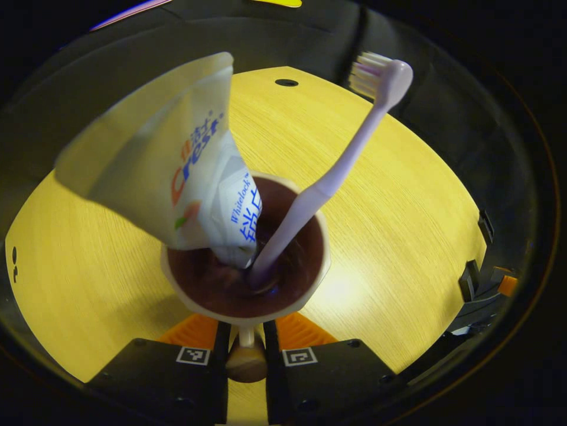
Between the yellow wooden desktop at (403, 225) and the point at (111, 260), the more distant from the lens is the yellow wooden desktop at (403, 225).
In this image, the point at (237, 131) is behind the point at (147, 274) by roughly 9.9 centimetres.
The vector from the yellow wooden desktop at (403, 225) to the pale lilac toothbrush at (338, 171) has a length of 20.6 centimetres.
Between the pale lilac toothbrush at (338, 171) and the point at (256, 129), the greater distance from the camera belongs to the point at (256, 129).
The camera sees the point at (174, 336) at a depth of 6.6 centimetres.
The point at (313, 235) is at a depth of 9.4 centimetres.
Seen from the camera, the point at (362, 203) lies at a depth of 22.3 centimetres.
